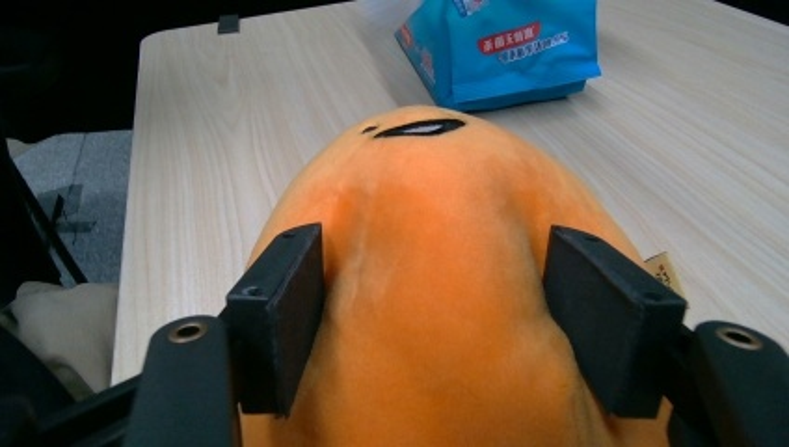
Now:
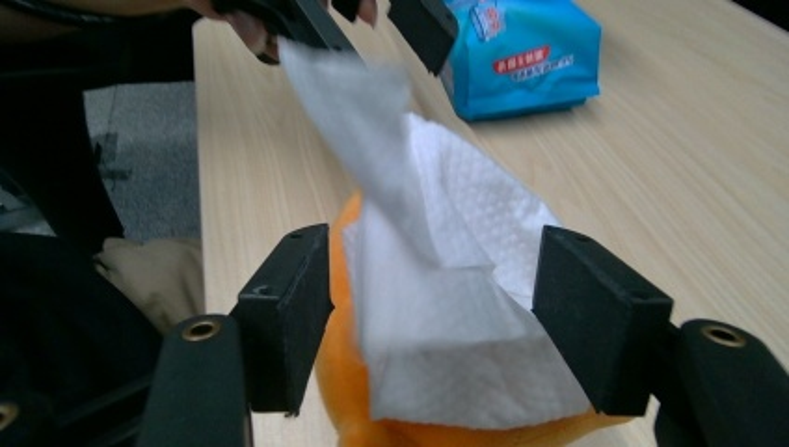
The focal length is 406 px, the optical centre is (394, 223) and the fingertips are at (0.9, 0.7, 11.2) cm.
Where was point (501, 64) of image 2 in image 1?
[487, 43]
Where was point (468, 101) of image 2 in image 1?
[452, 87]
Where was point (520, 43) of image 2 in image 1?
[506, 18]
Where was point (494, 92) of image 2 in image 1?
[481, 75]
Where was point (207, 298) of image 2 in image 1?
[117, 338]
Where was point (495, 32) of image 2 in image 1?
[478, 5]
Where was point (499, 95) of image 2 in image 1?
[488, 79]
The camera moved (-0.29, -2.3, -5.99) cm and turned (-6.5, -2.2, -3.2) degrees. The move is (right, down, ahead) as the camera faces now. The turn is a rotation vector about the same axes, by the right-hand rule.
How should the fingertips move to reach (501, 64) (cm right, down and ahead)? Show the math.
Same point in image 1: (487, 43)
Lens distortion: small
Without the rotation = (487, 43) rotated by (6.5, 2.2, 3.2) degrees = (522, -11)
Parallax in y = -11 - 64 = -75 px
Pixels from centre = -11 - 223 = -234 px
Depth = (focal length × move down - pixels from centre × move ahead) / parallax = (406 × (-2.3) - (-234) × (-5.99)) / (-75) = (-933.8 - 1401.66) / (-75) = -2335.46 / (-75) = 31.1 cm
Right of the camera ≈ 8.3 cm
Down from the camera ≈ -12.3 cm
Offset = (right, down, depth) - fingertips = (8.3, -12.3, 31.1) - (0.9, 0.7, 11.2) = (7.4, -13.0, 19.9) cm
If I closed now, would that point be between the fingertips? no
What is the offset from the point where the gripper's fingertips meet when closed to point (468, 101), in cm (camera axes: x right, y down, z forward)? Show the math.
Same point in image 1: (452, 87)
Lens distortion: small
Without the rotation = (452, 87) rotated by (6.5, 2.2, 3.2) degrees = (480, 37)
Parallax in y = 37 - 101 = -64 px
Pixels from centre = 37 - 223 = -186 px
Depth = (focal length × move down - pixels from centre × move ahead) / parallax = (406 × (-2.3) - (-186) × (-5.99)) / (-64) = (-933.8 - 1114.14) / (-64) = -2047.94 / (-64) = 32.0 cm
Right of the camera = (x - centre x) × depth / focal length = (468 - 394) × 32.0 / 406 = 5.8 cm
Down from the camera = (y - centre y) × depth / focal length = (101 - 223) × 32.0 / 406 = -9.6 cm
Offset = (right, down, depth) - fingertips = (5.8, -9.6, 32.0) - (0.9, 0.7, 11.2) = (4.9, -10.3, 20.8) cm
If I closed now, would that point be between the fingertips? no
